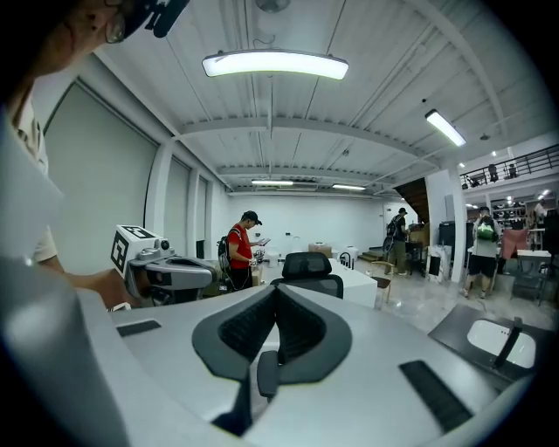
lens-to-pixel (221,173) distance: 3.46 m
lens-to-pixel (374,173) distance: 3.50 m
pixel (236,111) depth: 1.58 m
